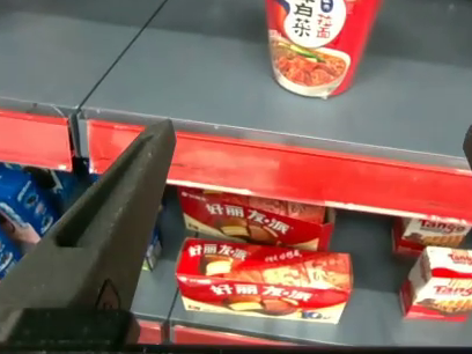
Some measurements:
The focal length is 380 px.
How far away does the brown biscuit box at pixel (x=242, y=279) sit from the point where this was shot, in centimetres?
Somewhere near 51.6 cm.
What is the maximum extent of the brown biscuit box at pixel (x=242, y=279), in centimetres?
Approximately 24.0 cm.
